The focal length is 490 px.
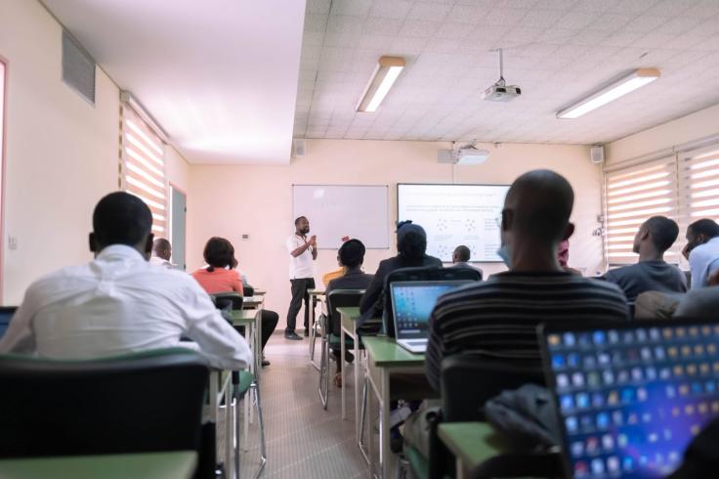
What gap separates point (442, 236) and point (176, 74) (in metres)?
4.74

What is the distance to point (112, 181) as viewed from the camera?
4.05 m

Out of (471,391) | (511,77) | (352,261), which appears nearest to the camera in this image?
(471,391)

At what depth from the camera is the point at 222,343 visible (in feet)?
4.91

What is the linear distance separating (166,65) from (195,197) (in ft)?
12.4

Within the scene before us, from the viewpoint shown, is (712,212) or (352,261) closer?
(352,261)

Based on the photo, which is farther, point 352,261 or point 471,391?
point 352,261

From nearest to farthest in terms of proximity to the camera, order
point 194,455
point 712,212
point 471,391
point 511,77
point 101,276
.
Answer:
point 194,455
point 471,391
point 101,276
point 511,77
point 712,212

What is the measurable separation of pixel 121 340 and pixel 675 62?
5.22 m

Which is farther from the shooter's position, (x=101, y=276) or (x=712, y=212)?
(x=712, y=212)

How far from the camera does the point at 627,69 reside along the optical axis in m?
4.77

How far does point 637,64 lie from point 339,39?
2849 mm

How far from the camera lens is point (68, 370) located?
95cm

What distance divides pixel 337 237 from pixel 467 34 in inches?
157

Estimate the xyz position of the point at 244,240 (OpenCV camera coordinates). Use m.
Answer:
(-1.71, 0.02, 7.29)

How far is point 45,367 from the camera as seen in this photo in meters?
0.95

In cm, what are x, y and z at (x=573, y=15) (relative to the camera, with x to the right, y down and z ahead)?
(159, -167, 364)

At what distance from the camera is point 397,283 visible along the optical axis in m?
2.13

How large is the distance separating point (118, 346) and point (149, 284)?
0.17 m

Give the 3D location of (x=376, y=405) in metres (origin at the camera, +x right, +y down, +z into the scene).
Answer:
(0.12, 1.12, 3.32)

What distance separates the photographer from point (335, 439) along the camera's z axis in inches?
115

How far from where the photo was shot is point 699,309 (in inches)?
43.7

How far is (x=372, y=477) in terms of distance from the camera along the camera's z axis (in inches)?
91.9
